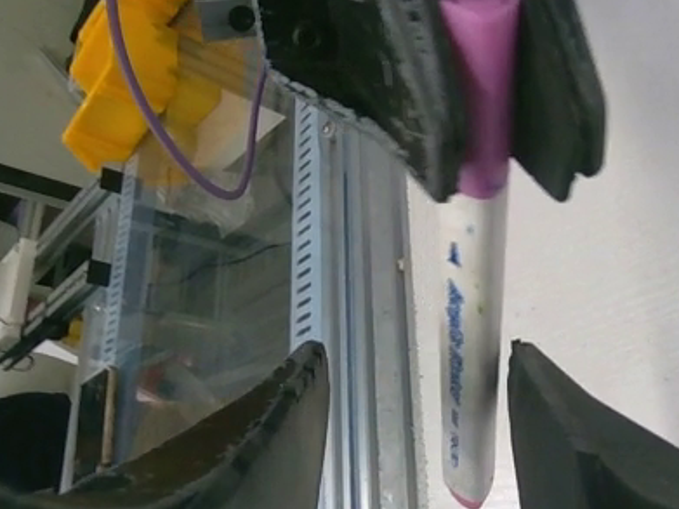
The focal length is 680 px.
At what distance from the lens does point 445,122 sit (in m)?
0.092

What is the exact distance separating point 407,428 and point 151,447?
35.4 centimetres

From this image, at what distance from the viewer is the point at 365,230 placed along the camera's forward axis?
44.0cm

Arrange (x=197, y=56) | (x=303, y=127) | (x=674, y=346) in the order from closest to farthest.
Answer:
(x=674, y=346) < (x=303, y=127) < (x=197, y=56)

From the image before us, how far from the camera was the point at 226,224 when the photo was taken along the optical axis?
2.085 feet

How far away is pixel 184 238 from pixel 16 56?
2337mm

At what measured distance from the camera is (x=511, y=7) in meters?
0.094

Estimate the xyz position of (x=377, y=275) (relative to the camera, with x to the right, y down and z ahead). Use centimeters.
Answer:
(2.4, 1.3, 41.8)

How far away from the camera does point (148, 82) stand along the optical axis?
0.805m

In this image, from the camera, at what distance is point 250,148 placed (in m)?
0.625

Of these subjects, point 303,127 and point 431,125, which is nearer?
point 431,125

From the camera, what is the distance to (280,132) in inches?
22.98

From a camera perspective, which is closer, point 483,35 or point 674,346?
point 483,35

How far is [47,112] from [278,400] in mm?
2873

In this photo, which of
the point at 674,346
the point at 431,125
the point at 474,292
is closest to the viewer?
the point at 431,125

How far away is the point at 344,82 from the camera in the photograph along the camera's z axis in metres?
0.135

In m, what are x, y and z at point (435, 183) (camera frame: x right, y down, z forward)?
(0.014, -0.010, 0.095)

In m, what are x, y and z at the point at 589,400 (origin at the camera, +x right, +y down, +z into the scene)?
(0.039, 0.023, 0.102)

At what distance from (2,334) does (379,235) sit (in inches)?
29.72

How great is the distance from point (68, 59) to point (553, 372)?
2.973 m

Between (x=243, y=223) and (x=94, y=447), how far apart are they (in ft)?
0.960

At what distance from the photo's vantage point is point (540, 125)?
0.328ft
